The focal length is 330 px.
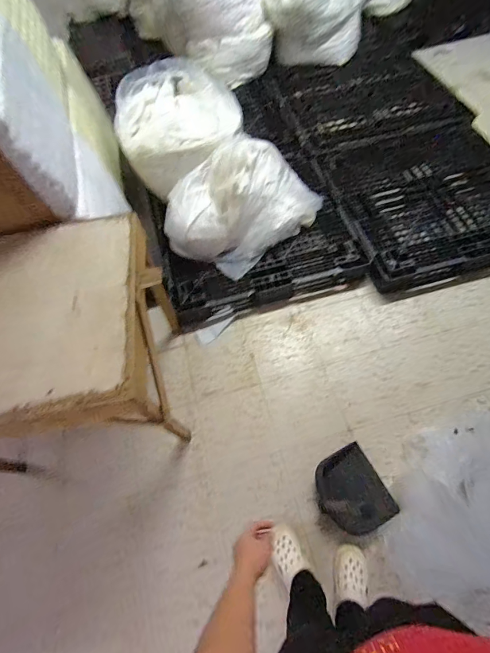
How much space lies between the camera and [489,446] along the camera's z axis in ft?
3.386

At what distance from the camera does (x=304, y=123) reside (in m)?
2.363

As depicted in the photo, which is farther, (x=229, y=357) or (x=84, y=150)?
(x=229, y=357)

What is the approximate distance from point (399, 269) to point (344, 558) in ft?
4.076

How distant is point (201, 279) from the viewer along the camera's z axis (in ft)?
5.336

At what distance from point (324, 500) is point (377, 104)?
2.492 m

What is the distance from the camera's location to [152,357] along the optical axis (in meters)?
0.951

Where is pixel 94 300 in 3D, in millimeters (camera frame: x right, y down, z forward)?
(-416, -72, 911)

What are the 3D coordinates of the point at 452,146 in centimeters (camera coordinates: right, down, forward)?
(125.5, -108.8, 198.8)

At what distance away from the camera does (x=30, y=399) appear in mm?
792

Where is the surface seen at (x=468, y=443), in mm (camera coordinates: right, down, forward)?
(740, 388, 1088)

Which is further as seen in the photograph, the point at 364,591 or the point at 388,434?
the point at 388,434

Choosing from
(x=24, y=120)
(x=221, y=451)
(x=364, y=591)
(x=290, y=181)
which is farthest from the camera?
(x=290, y=181)

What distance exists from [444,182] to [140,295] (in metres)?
1.827

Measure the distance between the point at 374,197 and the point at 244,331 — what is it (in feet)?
3.420

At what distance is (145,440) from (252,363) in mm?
557

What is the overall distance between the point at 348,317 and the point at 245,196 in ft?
2.451

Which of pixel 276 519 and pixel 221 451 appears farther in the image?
pixel 221 451

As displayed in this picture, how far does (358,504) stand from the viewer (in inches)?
46.66

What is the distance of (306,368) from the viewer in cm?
146.8

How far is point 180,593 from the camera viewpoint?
1.123 meters

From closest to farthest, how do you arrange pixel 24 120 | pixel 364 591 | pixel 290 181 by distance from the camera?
pixel 24 120 → pixel 364 591 → pixel 290 181

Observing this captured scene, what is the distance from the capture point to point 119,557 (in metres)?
1.167
